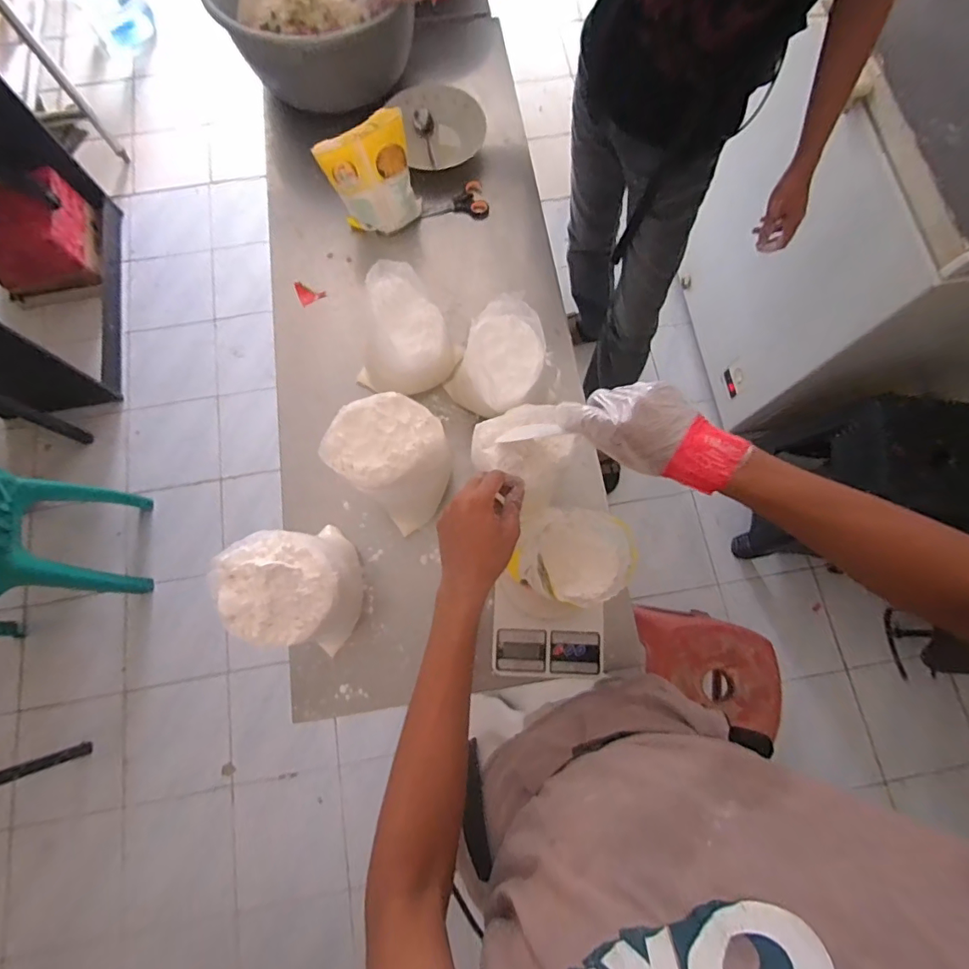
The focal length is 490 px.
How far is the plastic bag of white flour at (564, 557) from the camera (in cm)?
63.6
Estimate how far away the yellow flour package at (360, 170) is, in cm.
81.9
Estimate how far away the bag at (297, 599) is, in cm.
61.4
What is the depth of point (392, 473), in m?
0.61
